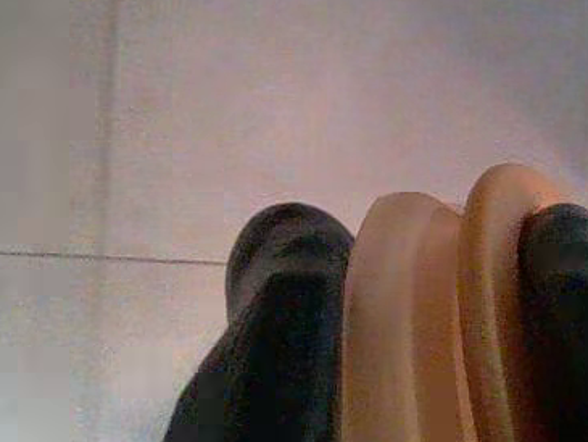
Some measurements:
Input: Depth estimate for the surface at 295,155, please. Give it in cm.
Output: 65.1 cm
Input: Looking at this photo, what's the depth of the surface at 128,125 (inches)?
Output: 25.1 in
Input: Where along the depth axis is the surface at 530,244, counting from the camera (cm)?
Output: 7.8 cm
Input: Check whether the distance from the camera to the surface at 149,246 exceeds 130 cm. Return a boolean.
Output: false
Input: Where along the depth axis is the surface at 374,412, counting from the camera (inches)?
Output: 2.6 in
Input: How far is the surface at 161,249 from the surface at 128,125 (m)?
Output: 0.121 m
